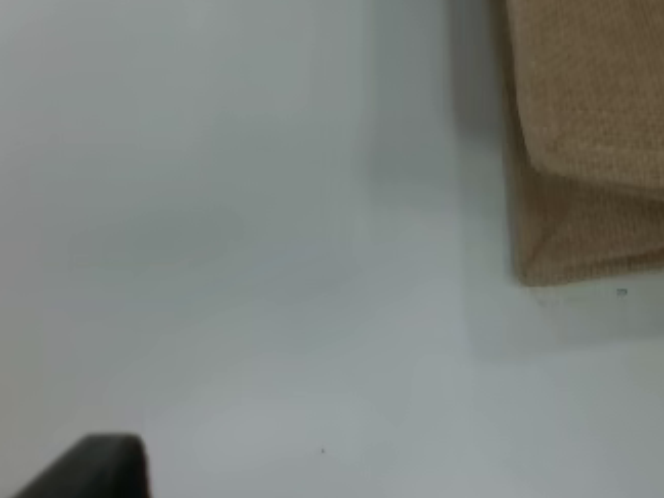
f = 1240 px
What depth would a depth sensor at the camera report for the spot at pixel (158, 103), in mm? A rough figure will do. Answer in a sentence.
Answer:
It's roughly 325 millimetres from the lens.
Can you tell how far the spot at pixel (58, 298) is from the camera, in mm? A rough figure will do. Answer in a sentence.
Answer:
I'd say 300 millimetres.
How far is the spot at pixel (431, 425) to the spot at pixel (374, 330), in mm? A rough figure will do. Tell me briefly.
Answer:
Best guess: 27 millimetres.
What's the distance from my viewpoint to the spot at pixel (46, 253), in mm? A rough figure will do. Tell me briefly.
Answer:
Looks like 306 millimetres.
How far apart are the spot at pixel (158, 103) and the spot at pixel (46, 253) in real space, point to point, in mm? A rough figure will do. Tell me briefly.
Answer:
Somewhere around 49 millimetres.
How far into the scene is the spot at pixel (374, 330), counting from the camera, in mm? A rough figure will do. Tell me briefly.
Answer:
Roughly 290 millimetres.
